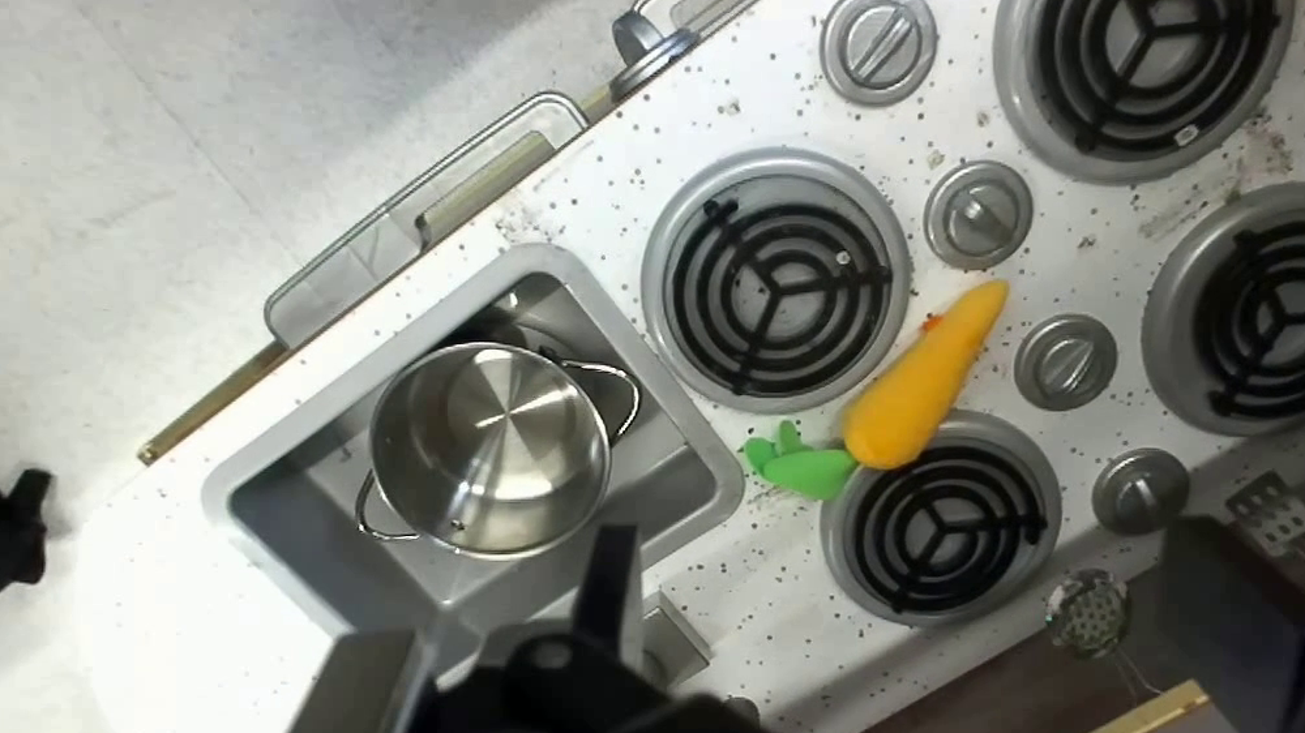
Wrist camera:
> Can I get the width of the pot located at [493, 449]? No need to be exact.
13 cm.
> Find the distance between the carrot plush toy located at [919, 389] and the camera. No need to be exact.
48 cm.
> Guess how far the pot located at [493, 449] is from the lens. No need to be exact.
53 cm.
